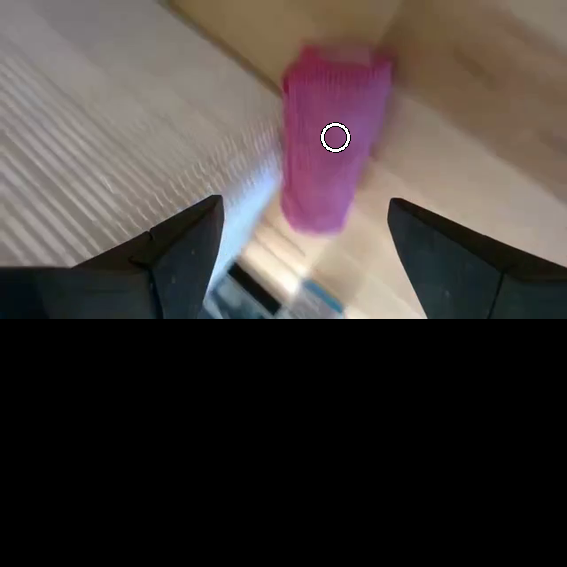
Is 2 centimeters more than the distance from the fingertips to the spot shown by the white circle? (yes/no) No
